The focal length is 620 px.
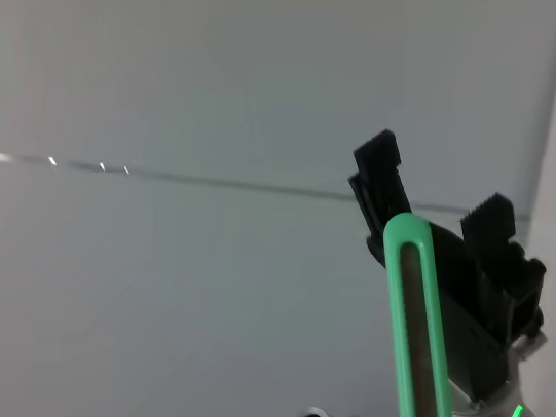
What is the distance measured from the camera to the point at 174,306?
76.5 centimetres

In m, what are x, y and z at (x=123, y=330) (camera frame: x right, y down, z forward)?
(-0.189, 0.150, 0.769)

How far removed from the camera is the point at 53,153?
739 mm

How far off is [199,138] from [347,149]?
17.5 cm

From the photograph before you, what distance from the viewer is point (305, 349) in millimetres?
771

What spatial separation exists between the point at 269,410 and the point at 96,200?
0.336 m

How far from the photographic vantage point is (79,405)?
78.5 centimetres

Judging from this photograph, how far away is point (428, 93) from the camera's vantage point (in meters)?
0.723

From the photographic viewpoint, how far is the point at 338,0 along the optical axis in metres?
0.707

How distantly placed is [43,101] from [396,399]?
55.5 centimetres

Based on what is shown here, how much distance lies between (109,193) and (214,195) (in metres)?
0.125

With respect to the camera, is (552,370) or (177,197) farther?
(177,197)

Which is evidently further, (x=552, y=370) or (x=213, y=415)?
(x=213, y=415)

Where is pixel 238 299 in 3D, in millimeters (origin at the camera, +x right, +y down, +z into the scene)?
(-48, 112, 763)

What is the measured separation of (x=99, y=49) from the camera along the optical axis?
72.0 centimetres

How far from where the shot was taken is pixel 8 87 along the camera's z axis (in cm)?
72.5

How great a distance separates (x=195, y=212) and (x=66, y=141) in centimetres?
17.2

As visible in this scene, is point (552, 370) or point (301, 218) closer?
point (552, 370)

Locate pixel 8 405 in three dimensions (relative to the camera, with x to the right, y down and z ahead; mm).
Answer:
(-336, 246, 785)

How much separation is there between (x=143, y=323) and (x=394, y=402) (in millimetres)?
325

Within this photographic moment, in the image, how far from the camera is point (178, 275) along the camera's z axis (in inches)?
29.90
